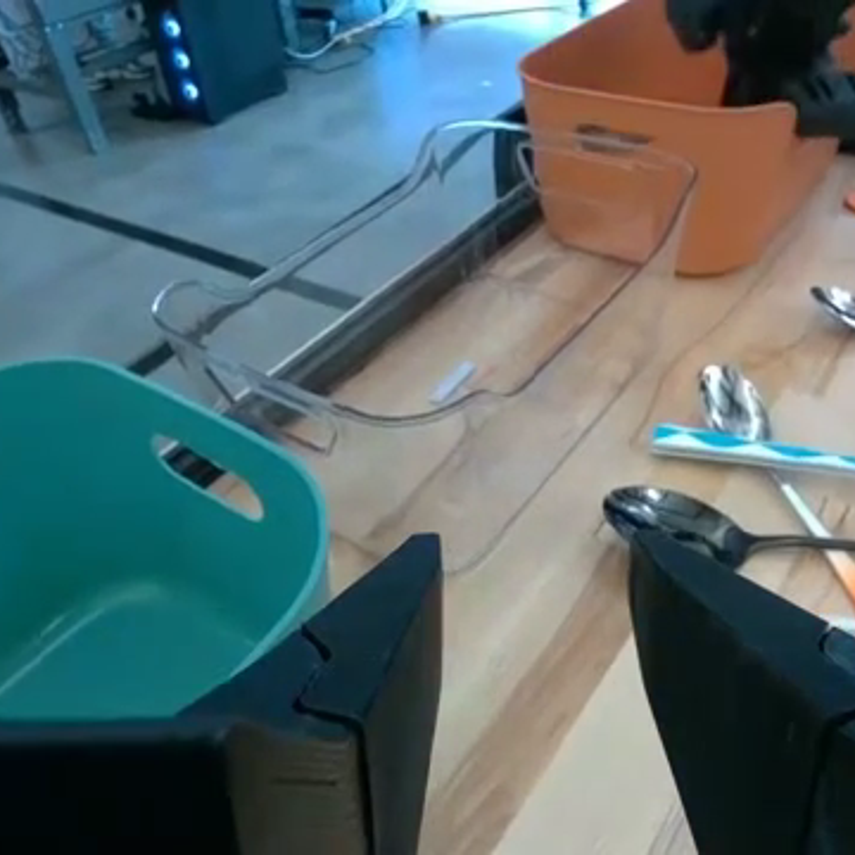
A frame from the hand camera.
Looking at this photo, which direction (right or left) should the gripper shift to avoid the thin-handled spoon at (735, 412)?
left
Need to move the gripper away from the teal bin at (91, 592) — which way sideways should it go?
right
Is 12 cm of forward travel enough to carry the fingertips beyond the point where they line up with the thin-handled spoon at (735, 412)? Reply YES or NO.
NO
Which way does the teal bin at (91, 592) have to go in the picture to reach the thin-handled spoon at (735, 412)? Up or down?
up
